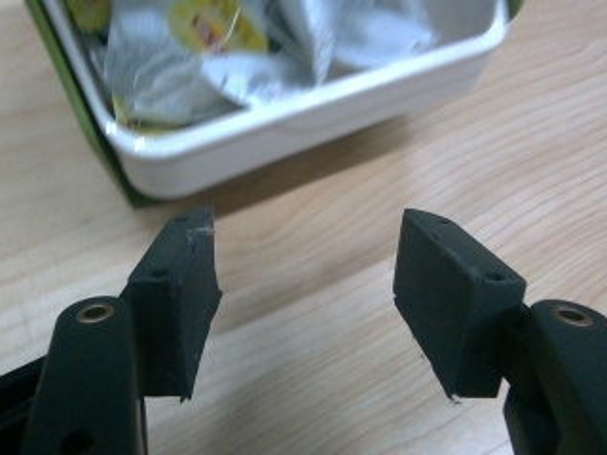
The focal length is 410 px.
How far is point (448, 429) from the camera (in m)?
0.129
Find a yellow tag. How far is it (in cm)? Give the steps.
Position in the image: (211, 23)
Opposite edges: (171, 26), (258, 26)
Size in the image = 258 - 171 = 87 px
Physical size ≈ 2.8 cm
Depth = focal length × physical size / size in the image = 410 × 2.8 / 87 = 13.2 cm
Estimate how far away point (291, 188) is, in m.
0.180
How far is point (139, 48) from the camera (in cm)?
13.2
